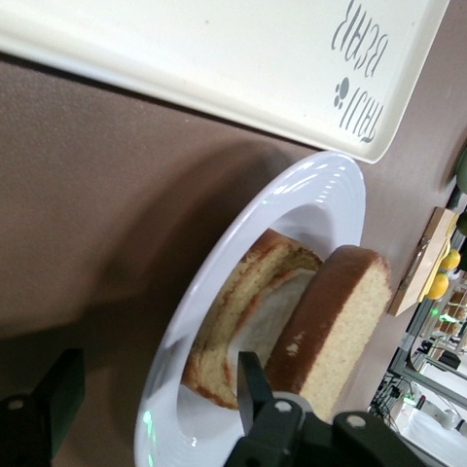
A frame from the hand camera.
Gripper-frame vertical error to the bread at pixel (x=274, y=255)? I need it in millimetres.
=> Go 49 millimetres up.
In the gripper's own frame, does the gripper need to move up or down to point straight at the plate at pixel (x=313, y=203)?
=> It's up.
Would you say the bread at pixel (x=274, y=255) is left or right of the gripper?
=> Right, as far as I can tell.
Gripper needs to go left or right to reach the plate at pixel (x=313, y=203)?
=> Hmm, right.
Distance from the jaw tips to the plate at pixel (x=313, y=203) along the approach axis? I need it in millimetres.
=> 55 millimetres along the approach axis.
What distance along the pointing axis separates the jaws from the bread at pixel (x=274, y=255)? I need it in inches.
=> 1.7 inches ahead.
